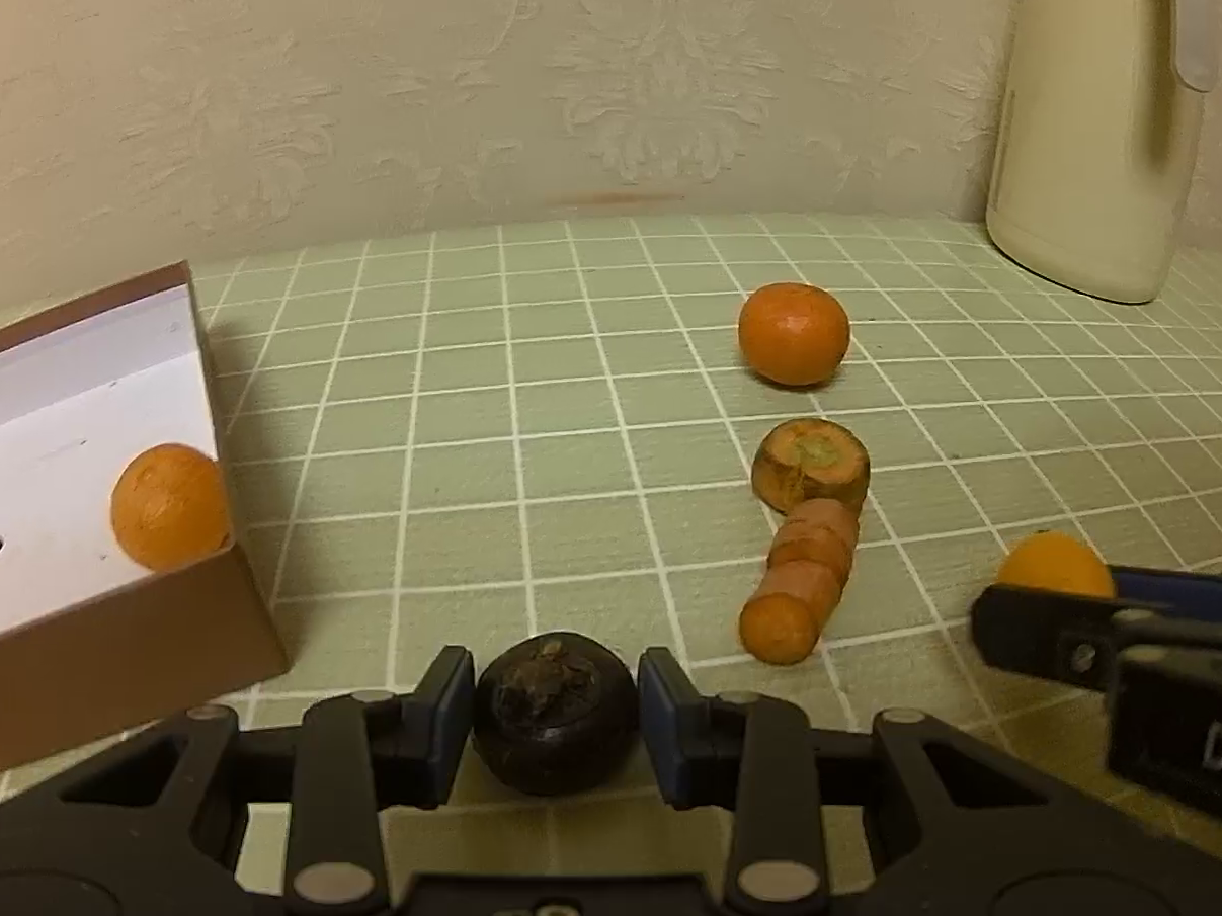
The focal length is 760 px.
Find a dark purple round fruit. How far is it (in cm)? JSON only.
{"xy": [557, 703], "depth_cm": 13.8}
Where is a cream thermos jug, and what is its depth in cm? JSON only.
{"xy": [1114, 55], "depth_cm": 27.2}
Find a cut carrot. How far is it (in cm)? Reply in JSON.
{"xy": [810, 456], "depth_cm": 21.6}
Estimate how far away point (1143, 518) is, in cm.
21.8
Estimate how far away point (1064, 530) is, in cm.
21.7
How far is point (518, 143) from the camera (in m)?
0.42
